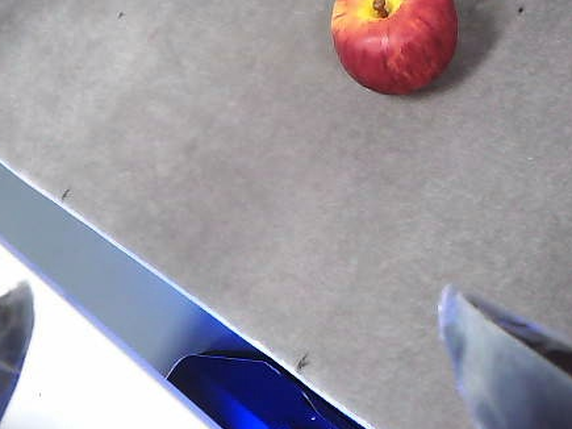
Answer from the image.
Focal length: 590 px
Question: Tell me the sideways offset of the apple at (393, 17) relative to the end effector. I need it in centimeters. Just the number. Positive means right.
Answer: 8.3

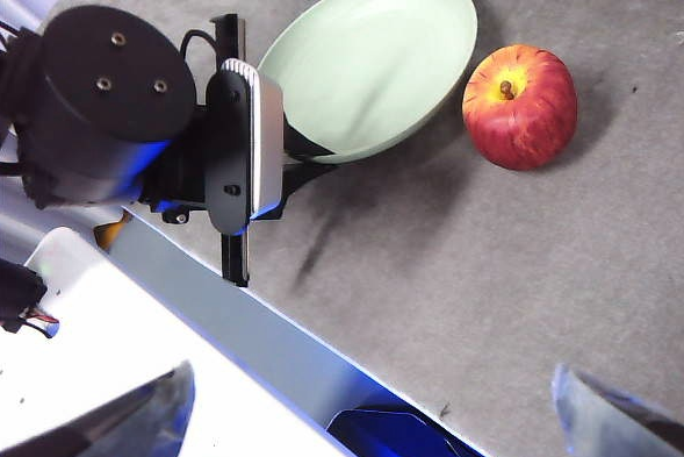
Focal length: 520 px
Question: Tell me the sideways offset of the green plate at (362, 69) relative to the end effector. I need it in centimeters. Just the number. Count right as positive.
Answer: -1.3

